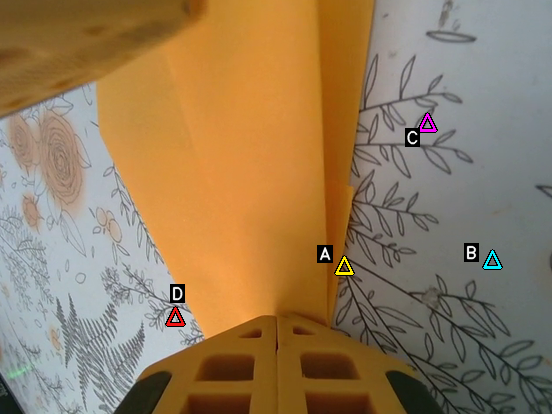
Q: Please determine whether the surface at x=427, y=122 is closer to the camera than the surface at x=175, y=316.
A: yes
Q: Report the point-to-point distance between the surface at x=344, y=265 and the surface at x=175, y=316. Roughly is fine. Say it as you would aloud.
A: three inches
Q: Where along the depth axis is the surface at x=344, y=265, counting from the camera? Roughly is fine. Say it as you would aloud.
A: three inches
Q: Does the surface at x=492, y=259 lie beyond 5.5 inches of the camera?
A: no
